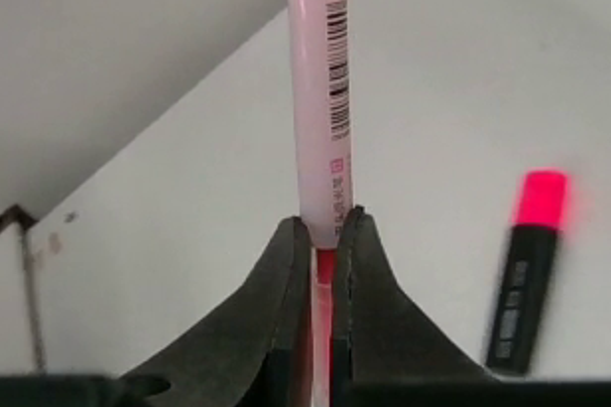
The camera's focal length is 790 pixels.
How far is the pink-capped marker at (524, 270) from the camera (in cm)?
36.2
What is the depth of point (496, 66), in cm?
48.9
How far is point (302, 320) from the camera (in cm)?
9.7
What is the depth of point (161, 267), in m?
0.55
